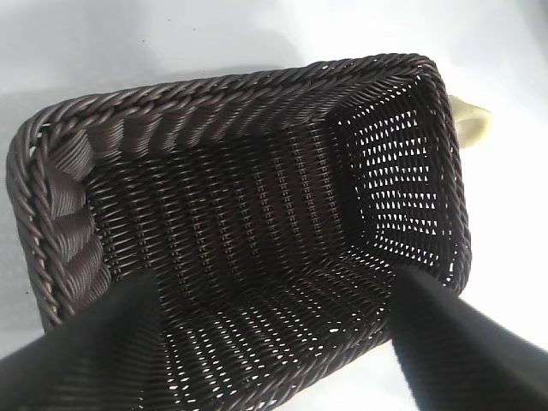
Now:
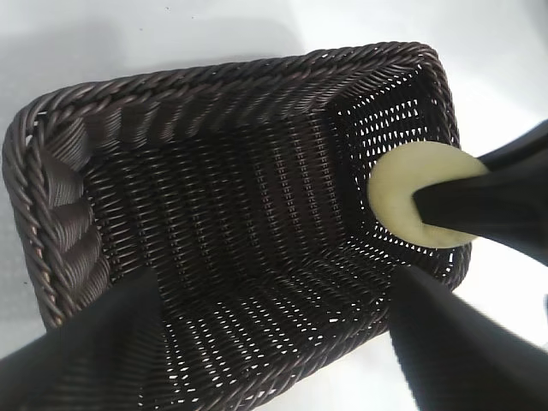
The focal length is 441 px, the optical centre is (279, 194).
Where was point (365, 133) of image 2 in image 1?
[365, 142]
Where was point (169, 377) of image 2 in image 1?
[170, 387]
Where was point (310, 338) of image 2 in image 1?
[310, 348]
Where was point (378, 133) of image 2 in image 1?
[378, 143]
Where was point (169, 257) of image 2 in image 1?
[170, 266]
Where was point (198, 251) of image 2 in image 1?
[199, 260]
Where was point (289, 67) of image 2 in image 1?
[290, 78]
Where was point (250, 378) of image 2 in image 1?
[250, 389]
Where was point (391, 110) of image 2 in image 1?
[391, 120]
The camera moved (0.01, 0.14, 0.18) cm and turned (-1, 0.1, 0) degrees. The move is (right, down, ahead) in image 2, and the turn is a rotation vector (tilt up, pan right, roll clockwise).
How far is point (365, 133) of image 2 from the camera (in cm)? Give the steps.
In image 1: (365, 142)
Lens distortion: small
Corrected for the turn = (365, 142) rotated by (1, -0.1, 0) degrees = (364, 134)
Disparity in x = 364 − 365 = -1 px, too small to triangulate
Estimated depth ≈ 37.7 cm
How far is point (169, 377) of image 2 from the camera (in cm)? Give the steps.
In image 1: (170, 387)
Lens distortion: small
Corrected for the turn = (170, 387) rotated by (1, -0.1, 0) degrees = (170, 378)
Disparity in x = 170 − 169 = 1 px, too small to triangulate
Estimated depth ≈ 26.4 cm
